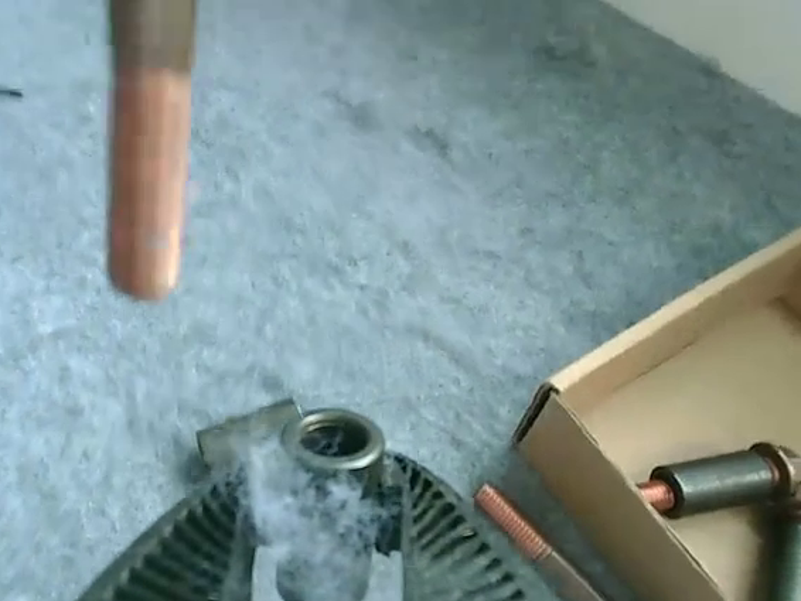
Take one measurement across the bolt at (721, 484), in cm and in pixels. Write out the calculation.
True size ≈ 1.7 cm
Edges: (716, 455), (726, 506)
Apparent size = sqrt((726 - 716)^2 + (506 - 455)^2) = 52 px
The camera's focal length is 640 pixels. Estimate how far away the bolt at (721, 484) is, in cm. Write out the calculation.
Depth = focal length * true size / apparent size = 640 * 1.7 / 52 = 20.9 cm
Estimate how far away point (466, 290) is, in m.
0.266
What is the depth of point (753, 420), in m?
0.243
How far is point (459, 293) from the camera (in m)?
0.265
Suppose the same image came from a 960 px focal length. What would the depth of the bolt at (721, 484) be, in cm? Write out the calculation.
Depth = focal length * true size / apparent size = 960 * 1.7 / 52 = 31.4 cm
